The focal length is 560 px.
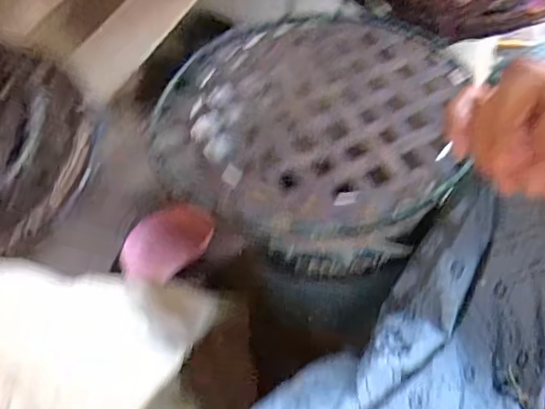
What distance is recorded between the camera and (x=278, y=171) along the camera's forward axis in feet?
1.855

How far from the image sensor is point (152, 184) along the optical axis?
100.3 cm

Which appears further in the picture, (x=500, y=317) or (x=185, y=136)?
(x=185, y=136)

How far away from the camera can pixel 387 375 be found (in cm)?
49.0

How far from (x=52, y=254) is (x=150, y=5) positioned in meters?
0.555

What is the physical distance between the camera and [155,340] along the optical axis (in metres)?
0.549

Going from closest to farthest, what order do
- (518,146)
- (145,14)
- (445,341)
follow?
1. (518,146)
2. (445,341)
3. (145,14)

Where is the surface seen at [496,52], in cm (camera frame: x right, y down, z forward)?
(48.8, -33.3, 116.8)

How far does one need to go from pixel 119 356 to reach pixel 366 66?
41.2 centimetres

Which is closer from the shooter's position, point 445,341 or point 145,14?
point 445,341

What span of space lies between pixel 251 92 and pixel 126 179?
391 millimetres

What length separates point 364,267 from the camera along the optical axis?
630mm

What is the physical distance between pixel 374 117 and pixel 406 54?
0.113 meters

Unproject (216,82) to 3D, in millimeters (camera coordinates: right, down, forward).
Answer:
(-59, -141, 679)

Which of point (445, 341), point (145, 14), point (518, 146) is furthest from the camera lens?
point (145, 14)

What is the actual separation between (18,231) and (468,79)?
0.477 m

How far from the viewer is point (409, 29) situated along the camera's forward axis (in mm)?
685

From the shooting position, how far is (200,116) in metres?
0.647

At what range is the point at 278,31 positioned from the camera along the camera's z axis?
72.0 cm

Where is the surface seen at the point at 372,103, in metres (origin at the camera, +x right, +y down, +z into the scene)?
(0.113, -0.113, 0.621)

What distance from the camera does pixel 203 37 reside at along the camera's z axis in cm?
130.4

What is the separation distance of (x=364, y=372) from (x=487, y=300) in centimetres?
16.9

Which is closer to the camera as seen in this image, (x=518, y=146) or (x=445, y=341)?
(x=518, y=146)
